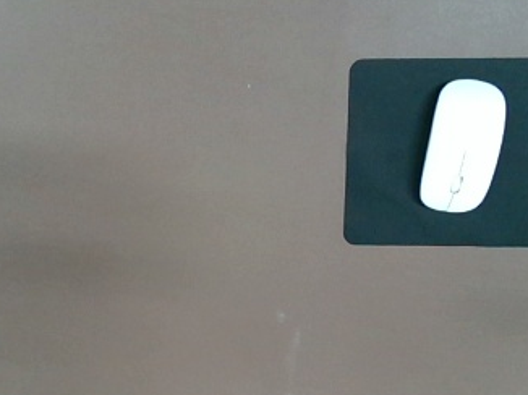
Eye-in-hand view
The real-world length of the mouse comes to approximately 113 millimetres.
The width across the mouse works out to 59 millimetres.
